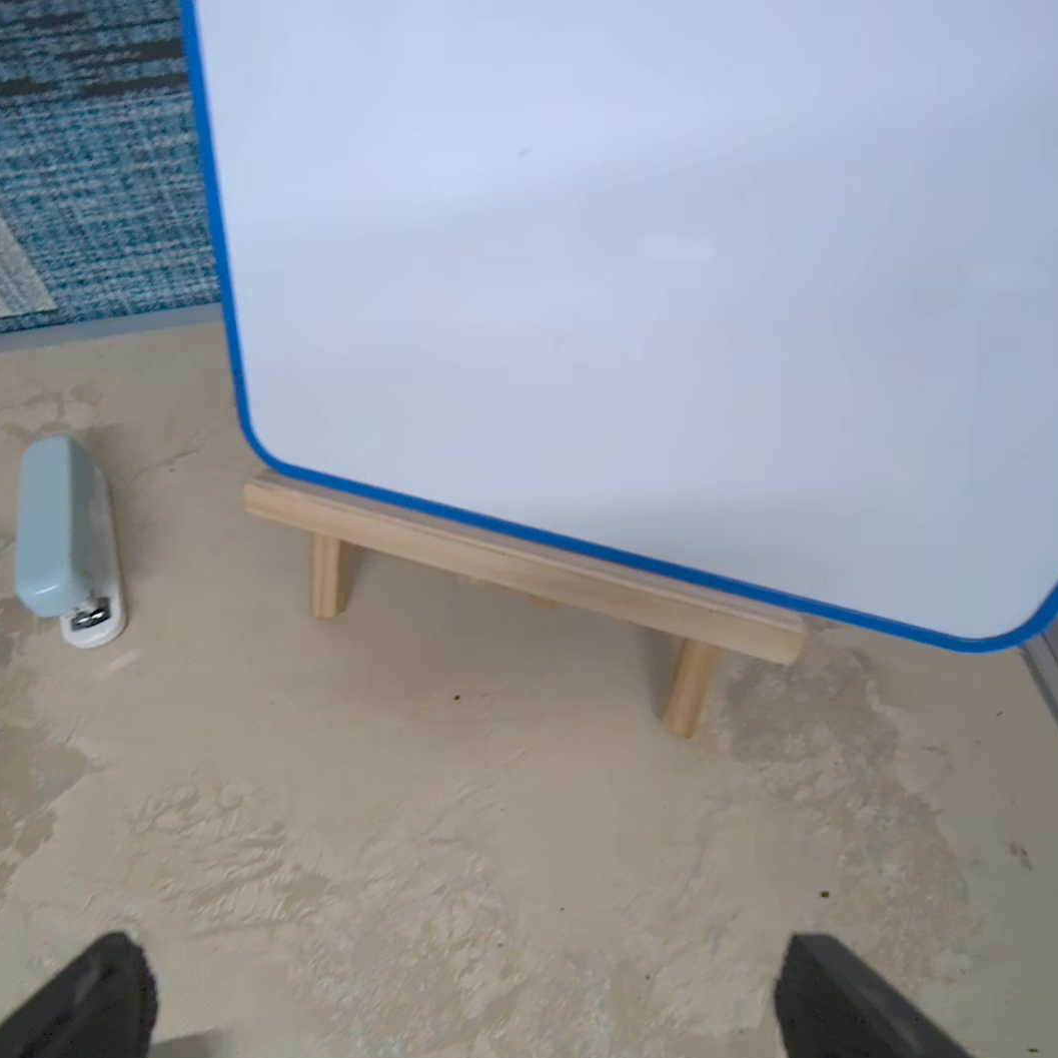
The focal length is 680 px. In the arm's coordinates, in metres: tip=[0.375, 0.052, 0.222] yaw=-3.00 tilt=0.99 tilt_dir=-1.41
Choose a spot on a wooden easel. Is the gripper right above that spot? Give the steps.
Wooden easel: at (713, 619)
Where the gripper would land: (485, 1004)
Error right in the image ≈ 0.085 m
Error up in the image ≈ 0.114 m
Image right, in the arm's axes = (cos(yaw), sin(yaw)) = (cos(-3.00), sin(-3.00)) = (-0.990, -0.141)
Image up, in the arm's axes = (-sin(yaw), cos(yaw)) = (0.141, -0.990)
Move = error right × image right + error up × image up = 0.085 × (-0.990, -0.141) + 0.114 × (0.141, -0.990) = (-0.068, -0.125) m
Target = tip + move = (0.375, 0.052) + (-0.068, -0.125) = (0.307, -0.073) m
Distance to move = √((-0.068)² + (-0.125)²) = 0.142 m
Lined up (within 0.02 m)? 0.142 ≥ 0.02, so no
